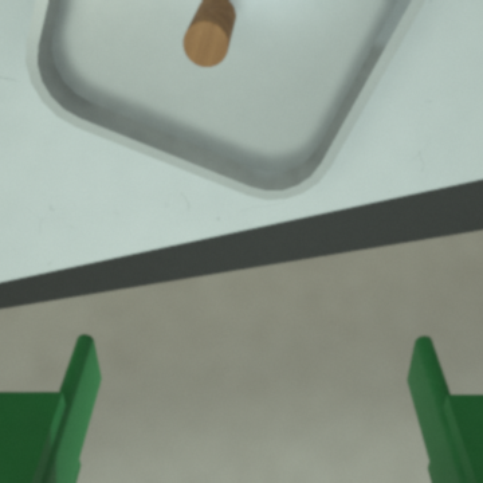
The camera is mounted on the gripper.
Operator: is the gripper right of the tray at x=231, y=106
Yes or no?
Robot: Yes.
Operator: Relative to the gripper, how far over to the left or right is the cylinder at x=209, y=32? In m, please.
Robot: About 0.021 metres left, I think.
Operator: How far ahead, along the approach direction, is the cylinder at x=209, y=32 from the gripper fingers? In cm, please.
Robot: 18.5 centimetres from the fingertips.
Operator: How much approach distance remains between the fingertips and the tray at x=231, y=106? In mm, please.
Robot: Looks like 241 millimetres.
